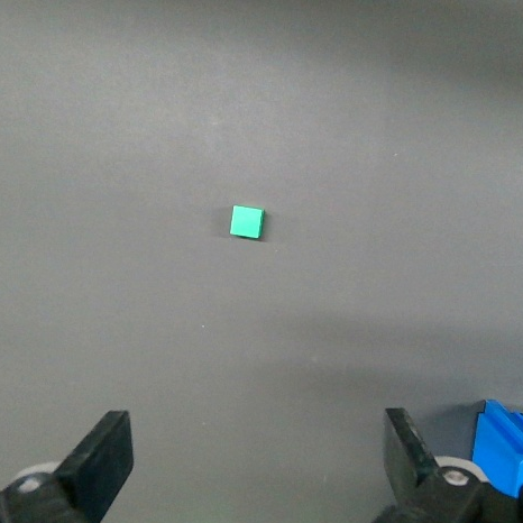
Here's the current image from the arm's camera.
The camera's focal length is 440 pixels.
How wide is the green cube, so I know how far to open the claw? Round it. Answer: 0.04 meters
